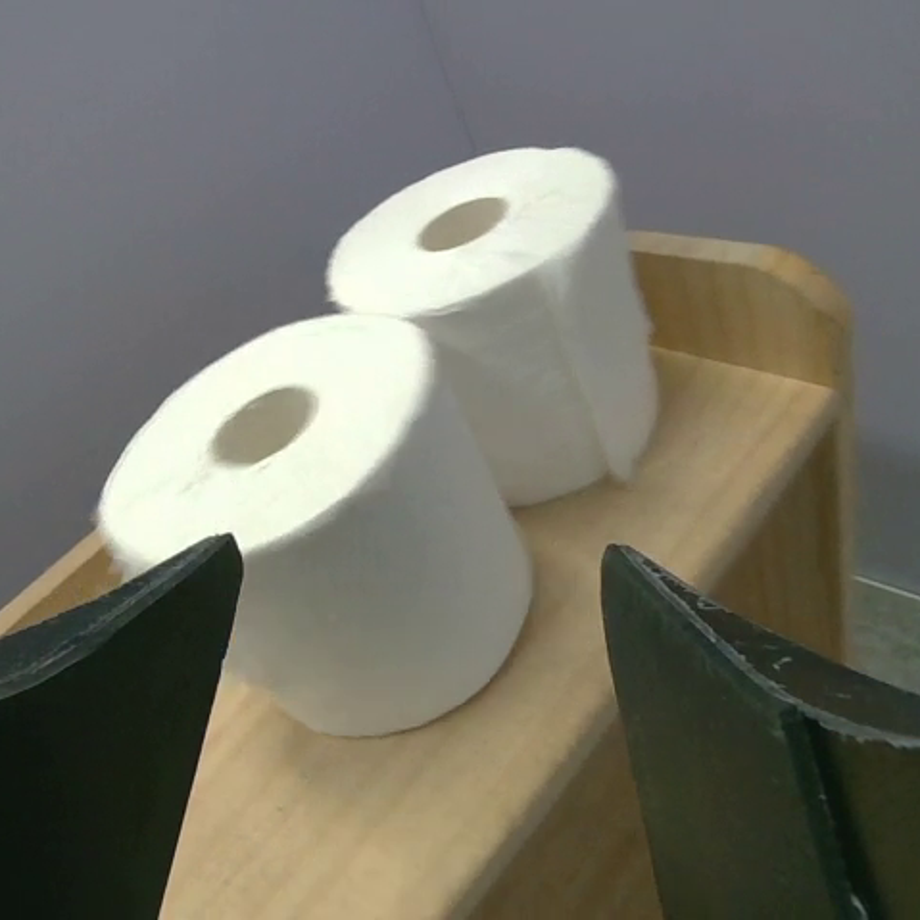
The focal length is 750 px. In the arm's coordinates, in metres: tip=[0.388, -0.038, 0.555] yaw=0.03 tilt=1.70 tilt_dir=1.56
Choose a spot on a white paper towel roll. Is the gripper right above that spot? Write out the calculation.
White paper towel roll: pixel (321, 444)
Spot straight below the gripper: (546, 794)
Gap right in the picture ≈ -0.034 m
Gap up in the picture ≈ 0.057 m
Picture right, in the arm's axes = (cos(yaw), sin(yaw)) = (cos(0.03), sin(0.03)) = (1.000, 0.030)
Picture up, in the arm's axes = (-sin(yaw), cos(yaw)) = (-0.030, 1.000)
Move = gap right × picture right + gap up × picture up = -0.034 × (1.000, 0.030) + 0.057 × (-0.030, 1.000) = (-0.036, 0.056) m
Goal = tip + move = (0.388, -0.038) + (-0.036, 0.056) = (0.352, 0.018) m
Distance to move = √((-0.036)² + 0.056²) = 0.067 m
Lined up (within 0.02 m)? 0.067 ≥ 0.02, so no
